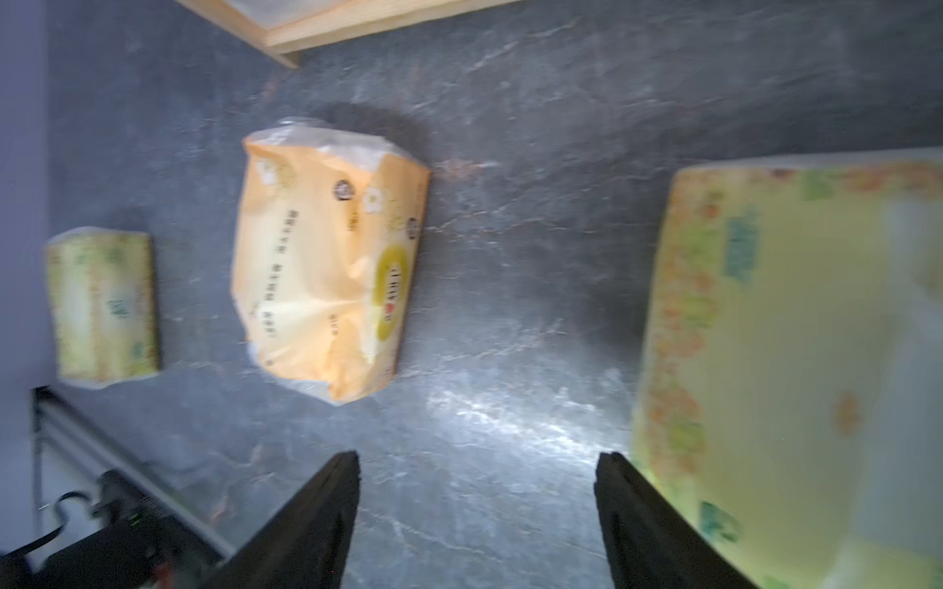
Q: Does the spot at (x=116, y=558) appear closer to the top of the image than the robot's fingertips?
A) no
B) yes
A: A
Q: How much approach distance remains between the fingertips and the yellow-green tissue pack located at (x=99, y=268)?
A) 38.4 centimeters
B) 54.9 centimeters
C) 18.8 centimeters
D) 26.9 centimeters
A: C
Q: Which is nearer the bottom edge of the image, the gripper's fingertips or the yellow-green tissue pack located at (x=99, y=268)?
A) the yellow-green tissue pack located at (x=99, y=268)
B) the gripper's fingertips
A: B
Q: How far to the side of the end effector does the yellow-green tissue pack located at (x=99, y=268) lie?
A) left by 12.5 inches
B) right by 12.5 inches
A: A
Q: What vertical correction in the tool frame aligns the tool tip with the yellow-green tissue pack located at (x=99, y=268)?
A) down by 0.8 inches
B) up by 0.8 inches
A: A
